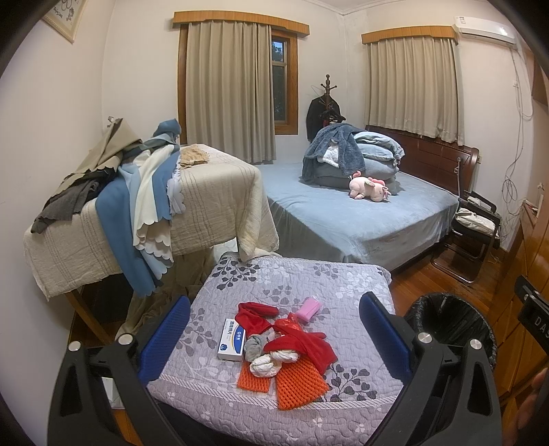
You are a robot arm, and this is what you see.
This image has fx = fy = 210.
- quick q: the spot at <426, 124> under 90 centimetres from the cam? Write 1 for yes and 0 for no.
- 0
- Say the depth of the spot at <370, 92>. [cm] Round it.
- 233 centimetres
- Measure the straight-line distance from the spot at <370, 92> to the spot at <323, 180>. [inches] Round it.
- 79 inches
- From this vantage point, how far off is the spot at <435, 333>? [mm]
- 507 millimetres
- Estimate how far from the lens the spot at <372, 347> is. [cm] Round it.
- 42 centimetres
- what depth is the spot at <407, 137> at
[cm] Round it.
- 212 centimetres
